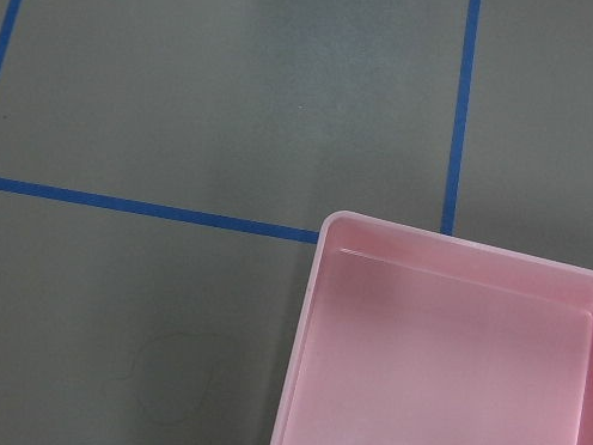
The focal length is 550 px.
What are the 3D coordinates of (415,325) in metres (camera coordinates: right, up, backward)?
(0.095, -0.082, -0.441)

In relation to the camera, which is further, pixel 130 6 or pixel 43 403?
pixel 130 6

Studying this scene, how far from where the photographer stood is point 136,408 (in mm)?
430

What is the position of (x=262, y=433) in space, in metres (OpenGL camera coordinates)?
(-0.026, -0.163, -0.428)

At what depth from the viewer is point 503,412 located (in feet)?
1.417

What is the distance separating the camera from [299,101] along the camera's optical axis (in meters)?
0.473

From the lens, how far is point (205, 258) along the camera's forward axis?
0.450 metres

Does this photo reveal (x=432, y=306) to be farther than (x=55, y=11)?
No

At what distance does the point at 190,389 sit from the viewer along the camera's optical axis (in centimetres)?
43.3

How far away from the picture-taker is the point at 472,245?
35.3 cm

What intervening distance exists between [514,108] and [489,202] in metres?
0.088

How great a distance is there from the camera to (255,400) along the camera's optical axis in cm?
43.2

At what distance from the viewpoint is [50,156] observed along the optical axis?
462 millimetres

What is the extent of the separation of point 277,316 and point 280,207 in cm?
8.9

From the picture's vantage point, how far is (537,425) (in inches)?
16.95

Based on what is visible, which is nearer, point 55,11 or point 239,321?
point 239,321

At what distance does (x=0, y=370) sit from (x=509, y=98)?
18.64 inches

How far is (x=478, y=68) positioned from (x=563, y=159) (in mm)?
106

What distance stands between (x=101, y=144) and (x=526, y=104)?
0.365 metres

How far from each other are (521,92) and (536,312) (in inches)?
7.42

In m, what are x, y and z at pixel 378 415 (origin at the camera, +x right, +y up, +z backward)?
(0.063, -0.150, -0.430)
